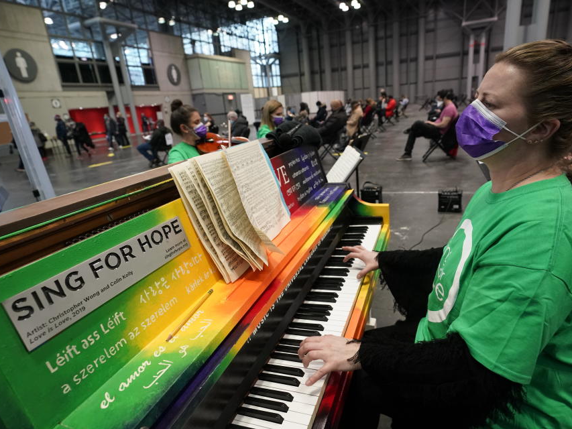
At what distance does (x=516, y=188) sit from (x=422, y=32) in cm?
3014

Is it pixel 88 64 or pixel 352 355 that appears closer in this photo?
pixel 352 355

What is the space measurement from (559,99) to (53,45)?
2180cm

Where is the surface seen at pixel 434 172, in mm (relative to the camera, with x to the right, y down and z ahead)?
(3442, -968, 7564)

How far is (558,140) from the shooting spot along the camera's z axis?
39.8 inches

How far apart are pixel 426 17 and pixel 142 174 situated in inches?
1211

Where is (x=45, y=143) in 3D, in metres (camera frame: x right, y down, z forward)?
(-11.53, -3.40, 16.03)

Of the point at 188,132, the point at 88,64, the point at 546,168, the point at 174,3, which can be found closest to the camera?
the point at 546,168

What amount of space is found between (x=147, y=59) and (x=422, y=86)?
2107cm

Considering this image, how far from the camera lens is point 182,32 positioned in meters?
24.6

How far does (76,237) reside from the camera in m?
0.99

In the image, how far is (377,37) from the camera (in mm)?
27850

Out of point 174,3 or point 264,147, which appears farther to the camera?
point 174,3

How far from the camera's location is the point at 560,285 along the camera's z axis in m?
0.79

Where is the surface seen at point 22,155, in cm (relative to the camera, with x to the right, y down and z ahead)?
(-344, -77, 436)

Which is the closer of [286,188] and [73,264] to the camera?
[73,264]

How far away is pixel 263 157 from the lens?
5.51 feet

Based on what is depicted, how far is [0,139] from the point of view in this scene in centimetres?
1433

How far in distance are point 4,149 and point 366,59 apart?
2628cm

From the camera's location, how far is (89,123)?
19.6m

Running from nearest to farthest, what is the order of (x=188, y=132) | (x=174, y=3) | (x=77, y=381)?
1. (x=77, y=381)
2. (x=188, y=132)
3. (x=174, y=3)

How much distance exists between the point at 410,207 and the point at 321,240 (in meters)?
4.09

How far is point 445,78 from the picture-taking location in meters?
26.8
